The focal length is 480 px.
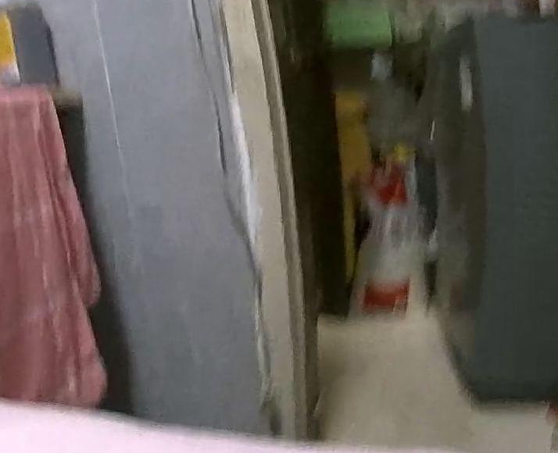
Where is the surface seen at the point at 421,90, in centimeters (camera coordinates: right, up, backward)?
(45.0, 43.6, -141.7)

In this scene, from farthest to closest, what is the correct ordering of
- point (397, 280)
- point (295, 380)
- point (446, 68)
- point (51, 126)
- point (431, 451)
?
1. point (397, 280)
2. point (446, 68)
3. point (431, 451)
4. point (295, 380)
5. point (51, 126)

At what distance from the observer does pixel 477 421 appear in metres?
0.963

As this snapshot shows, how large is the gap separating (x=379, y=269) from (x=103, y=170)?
3.442ft

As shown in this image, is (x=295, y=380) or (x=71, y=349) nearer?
(x=71, y=349)

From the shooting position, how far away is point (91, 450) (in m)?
0.234

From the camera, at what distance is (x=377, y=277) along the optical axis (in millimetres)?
1492

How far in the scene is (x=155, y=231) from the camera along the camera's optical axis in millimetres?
631

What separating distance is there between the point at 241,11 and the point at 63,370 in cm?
48.7

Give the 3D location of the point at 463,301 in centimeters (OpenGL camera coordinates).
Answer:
(45.1, -15.7, -109.6)

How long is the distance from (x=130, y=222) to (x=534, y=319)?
0.828 meters

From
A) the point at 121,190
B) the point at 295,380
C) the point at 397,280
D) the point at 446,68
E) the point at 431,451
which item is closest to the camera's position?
the point at 121,190

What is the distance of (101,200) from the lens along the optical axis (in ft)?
2.074

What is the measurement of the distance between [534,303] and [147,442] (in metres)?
0.910

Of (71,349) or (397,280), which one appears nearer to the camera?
(71,349)

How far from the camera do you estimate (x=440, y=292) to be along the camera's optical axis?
4.573 ft

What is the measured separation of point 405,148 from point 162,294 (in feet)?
3.614

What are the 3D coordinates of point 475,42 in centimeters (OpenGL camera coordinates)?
(37.7, 35.9, -80.8)

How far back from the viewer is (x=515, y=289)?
91.2 cm

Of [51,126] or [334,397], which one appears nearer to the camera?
[51,126]

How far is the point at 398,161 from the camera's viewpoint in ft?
4.894

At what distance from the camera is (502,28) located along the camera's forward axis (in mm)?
788

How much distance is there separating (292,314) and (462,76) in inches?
25.63
